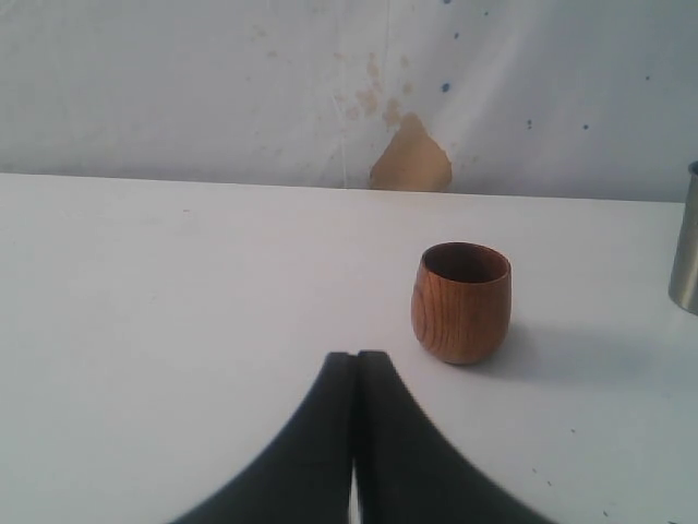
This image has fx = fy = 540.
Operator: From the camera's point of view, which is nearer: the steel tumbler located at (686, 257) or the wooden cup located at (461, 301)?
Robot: The wooden cup.
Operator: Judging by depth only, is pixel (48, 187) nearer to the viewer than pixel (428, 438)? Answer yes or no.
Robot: No.
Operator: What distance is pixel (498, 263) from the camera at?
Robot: 41.6 cm.
